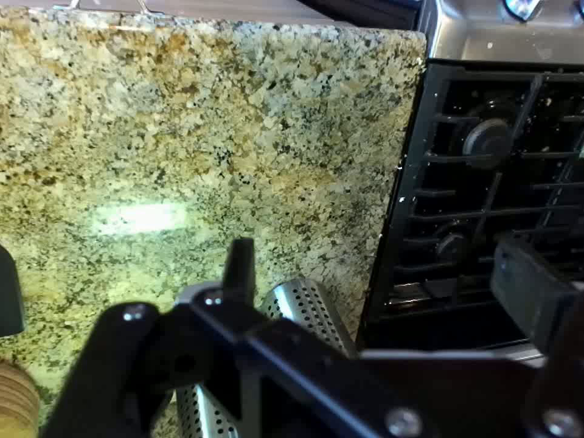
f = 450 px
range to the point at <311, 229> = 682mm
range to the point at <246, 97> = 542mm
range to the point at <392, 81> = 589mm
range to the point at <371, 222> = 707mm
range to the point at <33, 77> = 460mm
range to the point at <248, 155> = 585mm
